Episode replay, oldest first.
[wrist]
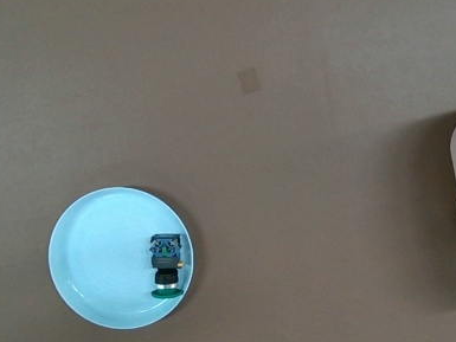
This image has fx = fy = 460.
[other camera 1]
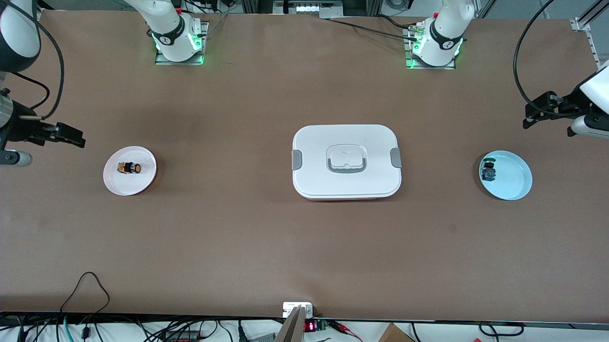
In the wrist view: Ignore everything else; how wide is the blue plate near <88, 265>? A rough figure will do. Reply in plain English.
7 in wide.
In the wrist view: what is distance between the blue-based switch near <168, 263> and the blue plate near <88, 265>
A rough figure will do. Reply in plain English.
They're about 5 in apart.
